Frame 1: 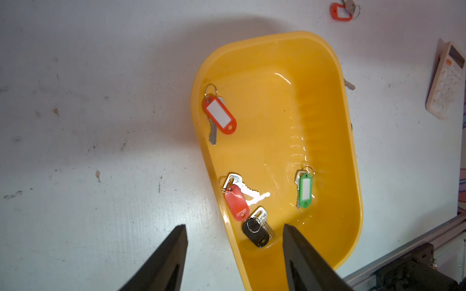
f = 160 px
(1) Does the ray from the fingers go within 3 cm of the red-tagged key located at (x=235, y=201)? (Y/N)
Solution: N
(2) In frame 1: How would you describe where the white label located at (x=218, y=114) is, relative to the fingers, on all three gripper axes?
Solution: 1.7 cm left, 3.0 cm up, 12.0 cm forward
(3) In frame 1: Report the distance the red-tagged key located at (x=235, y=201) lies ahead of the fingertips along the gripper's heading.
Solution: ~8.7 cm
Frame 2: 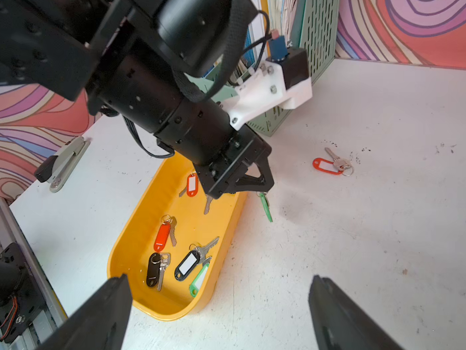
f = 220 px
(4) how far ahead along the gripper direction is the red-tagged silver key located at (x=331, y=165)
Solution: ~27.9 cm
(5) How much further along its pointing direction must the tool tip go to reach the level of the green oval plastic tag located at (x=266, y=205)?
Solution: ~22.6 cm
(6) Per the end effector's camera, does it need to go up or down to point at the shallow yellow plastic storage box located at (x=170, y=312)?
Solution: Down
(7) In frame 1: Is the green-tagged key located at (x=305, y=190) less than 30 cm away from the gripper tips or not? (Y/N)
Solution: Y
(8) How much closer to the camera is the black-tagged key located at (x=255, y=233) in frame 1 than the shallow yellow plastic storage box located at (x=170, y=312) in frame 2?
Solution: 7.5 cm
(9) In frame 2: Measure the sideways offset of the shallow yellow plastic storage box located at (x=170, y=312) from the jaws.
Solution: 7.0 cm left
